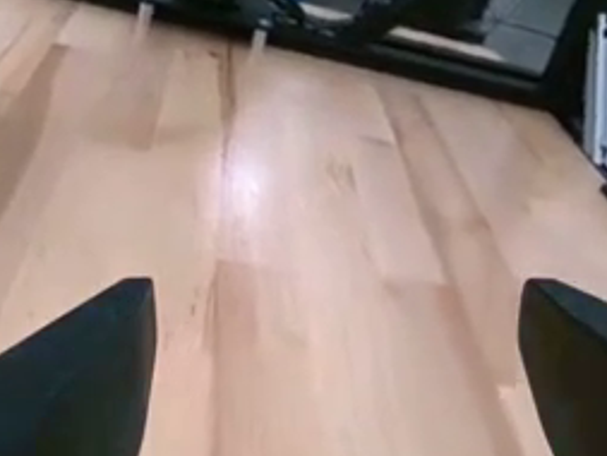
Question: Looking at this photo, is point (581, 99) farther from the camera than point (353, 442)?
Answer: yes

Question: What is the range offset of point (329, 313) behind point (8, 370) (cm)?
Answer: Relative to point (8, 370), point (329, 313) is further back by 32.4 cm.

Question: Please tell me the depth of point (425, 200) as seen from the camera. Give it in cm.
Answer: The camera is separated from point (425, 200) by 54.5 cm.

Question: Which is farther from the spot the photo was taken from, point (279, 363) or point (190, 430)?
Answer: Of point (279, 363) and point (190, 430), the one with the larger depth is point (279, 363).

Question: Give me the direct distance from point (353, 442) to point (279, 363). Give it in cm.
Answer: The real-world distance between point (353, 442) and point (279, 363) is approximately 5.1 cm.

